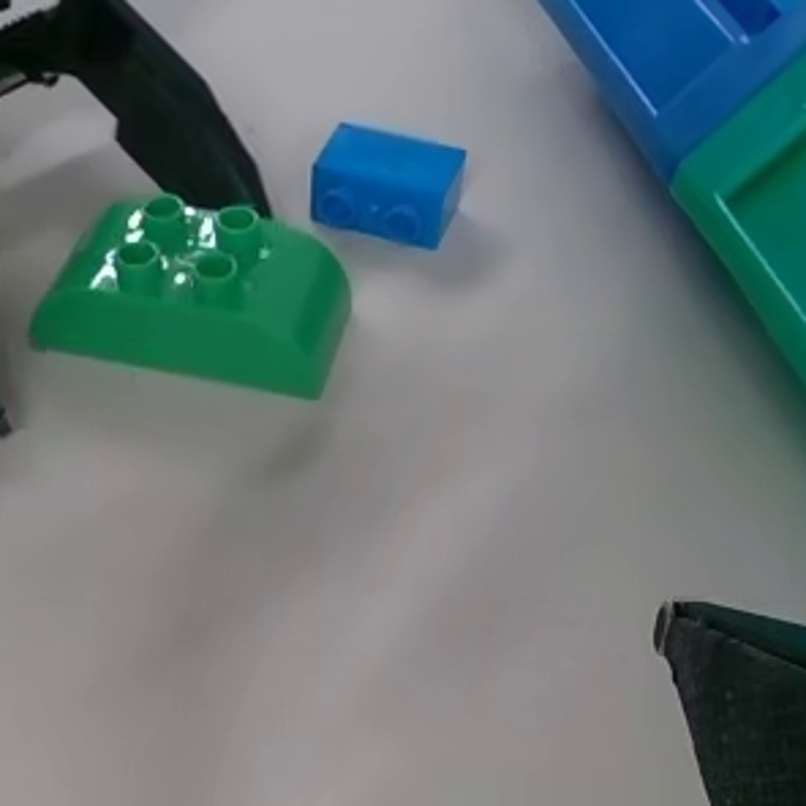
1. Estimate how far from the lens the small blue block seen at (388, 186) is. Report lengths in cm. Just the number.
23.4
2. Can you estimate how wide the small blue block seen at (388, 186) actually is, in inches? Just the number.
0.9
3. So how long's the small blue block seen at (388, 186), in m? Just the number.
0.032
